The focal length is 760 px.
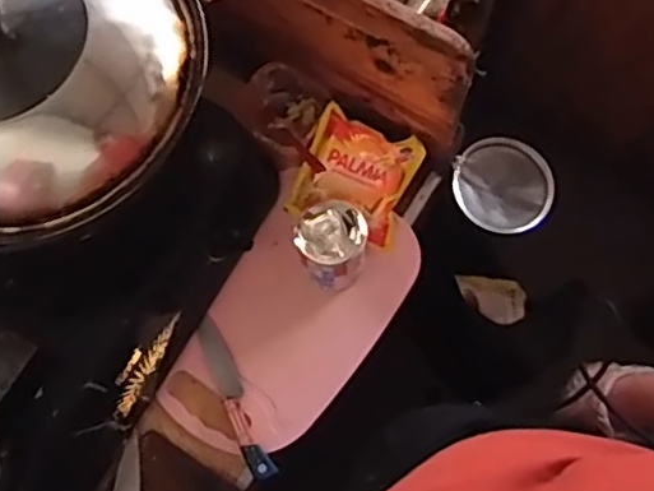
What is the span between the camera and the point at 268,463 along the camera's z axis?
0.81 m

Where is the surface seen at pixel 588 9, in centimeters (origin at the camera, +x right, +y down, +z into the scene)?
(45.7, -41.2, 132.7)

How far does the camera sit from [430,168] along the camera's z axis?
35.33 inches

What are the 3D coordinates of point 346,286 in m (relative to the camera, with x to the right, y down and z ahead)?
(0.022, 0.047, 0.868)

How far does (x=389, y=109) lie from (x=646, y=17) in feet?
2.20

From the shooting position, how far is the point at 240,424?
830 mm

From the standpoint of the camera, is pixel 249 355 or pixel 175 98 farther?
pixel 249 355

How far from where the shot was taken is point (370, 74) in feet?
2.66

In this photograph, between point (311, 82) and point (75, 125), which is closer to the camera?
point (75, 125)

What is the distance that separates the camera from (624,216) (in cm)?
159.1

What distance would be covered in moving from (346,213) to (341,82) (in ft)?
0.52

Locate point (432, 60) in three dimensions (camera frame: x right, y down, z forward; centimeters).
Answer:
(10.2, -17.8, 73.2)

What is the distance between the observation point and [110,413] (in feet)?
2.58

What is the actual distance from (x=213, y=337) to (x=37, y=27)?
37.9 centimetres

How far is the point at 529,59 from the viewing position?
4.791 feet

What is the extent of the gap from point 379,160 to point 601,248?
3.073 feet

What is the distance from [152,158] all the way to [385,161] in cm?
31.6

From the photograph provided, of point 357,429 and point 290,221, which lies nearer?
point 290,221

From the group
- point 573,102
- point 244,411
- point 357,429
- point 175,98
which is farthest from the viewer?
point 573,102

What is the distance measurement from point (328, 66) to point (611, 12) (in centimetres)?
70.8

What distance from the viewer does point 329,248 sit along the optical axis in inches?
31.70

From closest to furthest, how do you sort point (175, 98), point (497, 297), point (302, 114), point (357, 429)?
point (175, 98) → point (302, 114) → point (497, 297) → point (357, 429)

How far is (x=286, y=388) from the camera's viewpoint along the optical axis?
33.54 inches
